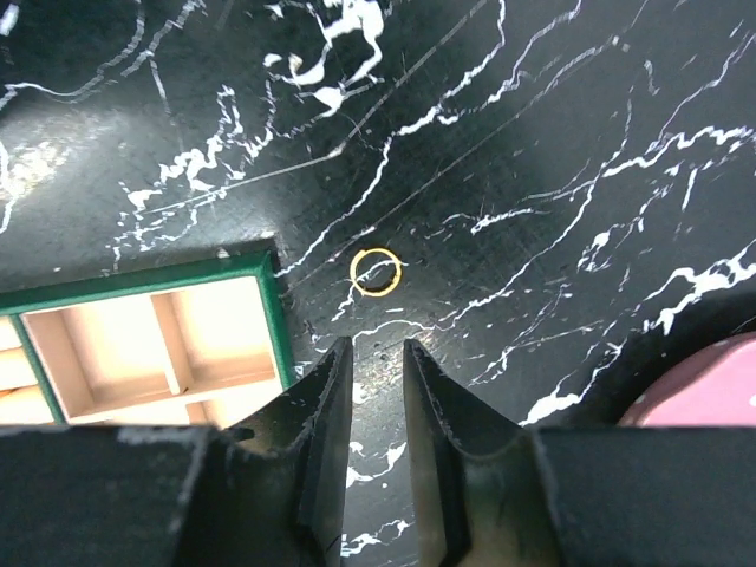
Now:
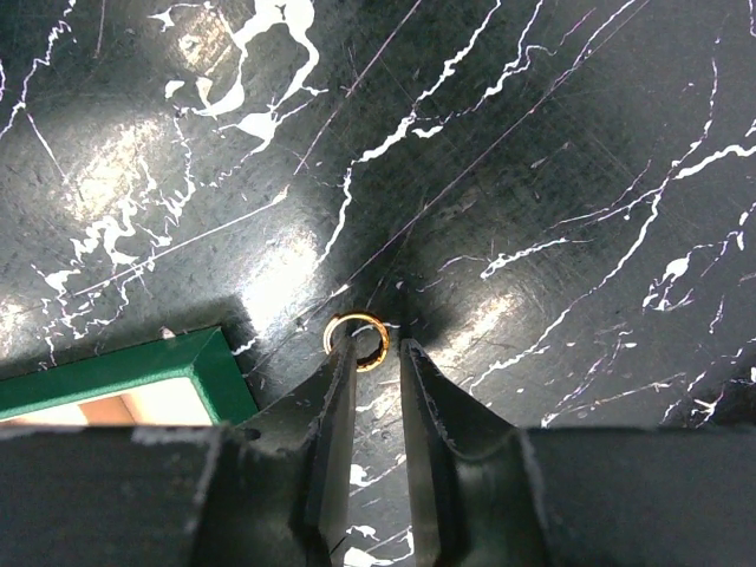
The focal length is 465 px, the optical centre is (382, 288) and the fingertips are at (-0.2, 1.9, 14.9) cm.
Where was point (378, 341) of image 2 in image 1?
[390, 275]
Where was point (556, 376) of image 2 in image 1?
[516, 315]
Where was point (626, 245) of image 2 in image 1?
[570, 219]
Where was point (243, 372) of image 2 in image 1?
[280, 293]
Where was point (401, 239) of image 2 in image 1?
[418, 196]
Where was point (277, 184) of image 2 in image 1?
[335, 142]
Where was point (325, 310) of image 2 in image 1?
[354, 245]
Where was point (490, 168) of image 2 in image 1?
[486, 151]
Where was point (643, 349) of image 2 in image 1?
[576, 299]
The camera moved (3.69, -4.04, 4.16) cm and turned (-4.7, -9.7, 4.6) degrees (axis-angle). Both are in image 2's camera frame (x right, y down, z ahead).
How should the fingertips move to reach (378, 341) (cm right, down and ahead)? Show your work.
Same point in image 1: (390, 275)
Lens distortion: small
With the camera's turn undone = (390, 275) rotated by (4.7, 9.7, -4.6) degrees = (467, 232)
Parallax in y = 232 − 341 = -109 px
Pixels from centre = 232 − 288 = -56 px
Depth = (focal length × move down − pixels from centre × move ahead) ÷ parallax = (465 × (-4.04) − (-56) × 4.16) ÷ (-109) = (-1878.6 − (-232.96)) ÷ (-109) = -1645.64 ÷ (-109) = 15.1 cm
Right of the camera = (x − centre x) × depth ÷ focal length = (378 − 382) × 15.1 ÷ 465 = -0.1 cm
Down from the camera = (y − centre y) × depth ÷ focal length = (341 − 288) × 15.1 ÷ 465 = 1.7 cm
Offset = (right, down, depth) − fingertips = (-0.1, 1.7, 15.1) − (-0.2, 1.9, 14.9) = (0.1, -0.2, 0.2) cm
If I closed now, would that point be between the fingertips? yes
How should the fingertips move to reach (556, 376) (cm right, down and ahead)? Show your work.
Same point in image 1: (516, 315)
Lens distortion: small
With the camera's turn undone = (516, 315) rotated by (4.7, 9.7, -4.6) degrees = (607, 262)
Parallax in y = 262 − 376 = -114 px
Pixels from centre = 262 − 288 = -26 px
Depth = (focal length × move down − pixels from centre × move ahead) ÷ parallax = (465 × (-4.04) − (-26) × 4.16) ÷ (-114) = (-1878.6 − (-108.16)) ÷ (-114) = -1770.44 ÷ (-114) = 15.5 cm
Right of the camera = (x − centre x) × depth ÷ focal length = (556 − 382) × 15.5 ÷ 465 = 5.8 cm
Down from the camera = (y − centre y) × depth ÷ focal length = (376 − 288) × 15.5 ÷ 465 = 2.9 cm
Offset = (right, down, depth) − fingertips = (5.8, 2.9, 15.5) − (-0.2, 1.9, 14.9) = (6.0, 1.0, 0.6) cm
If I closed now, would that point be between the fingertips? no
